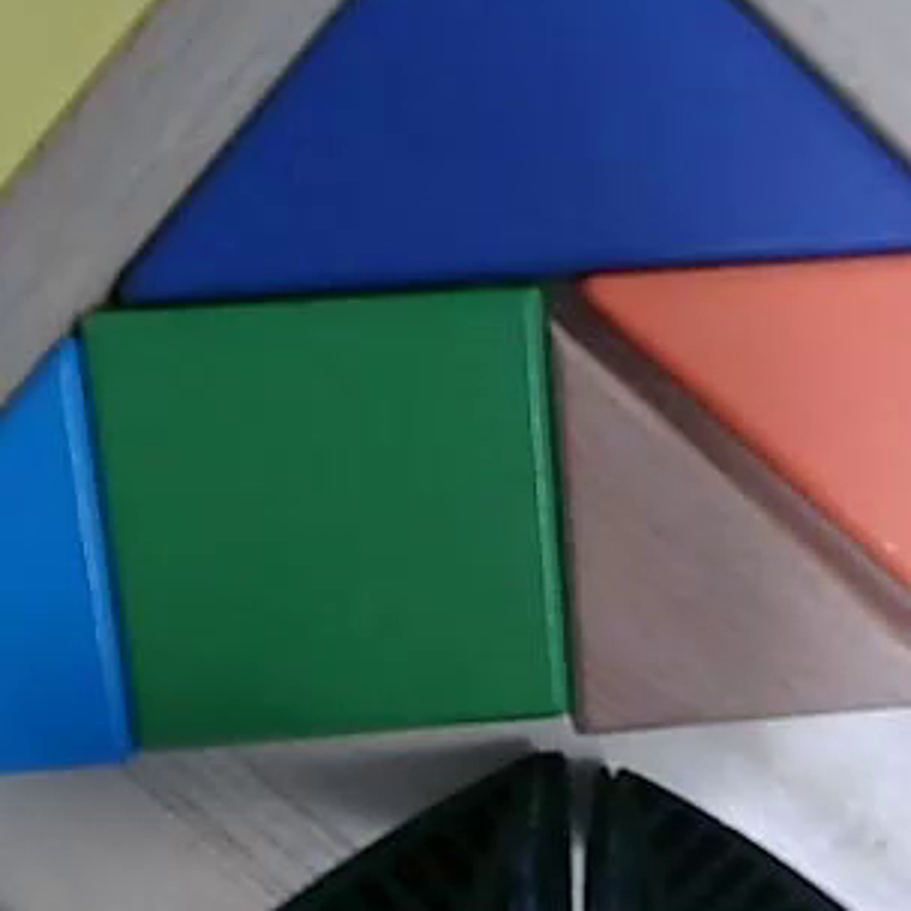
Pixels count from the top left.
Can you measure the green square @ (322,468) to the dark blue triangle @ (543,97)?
approximately 3.4 centimeters
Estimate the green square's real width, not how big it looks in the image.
approximately 3.6 centimeters
